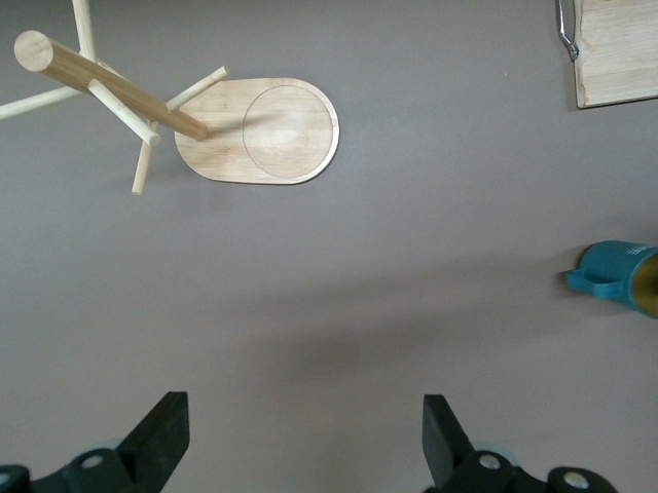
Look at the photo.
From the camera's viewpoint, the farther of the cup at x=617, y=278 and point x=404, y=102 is point x=404, y=102.
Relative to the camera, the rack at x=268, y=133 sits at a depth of 52 centimeters.
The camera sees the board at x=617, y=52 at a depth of 49 centimeters.
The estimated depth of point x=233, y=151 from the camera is 53 centimeters.
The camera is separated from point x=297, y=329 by 56 centimeters.
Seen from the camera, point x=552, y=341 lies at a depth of 56 centimeters.
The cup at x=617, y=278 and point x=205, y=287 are 52 centimeters apart.
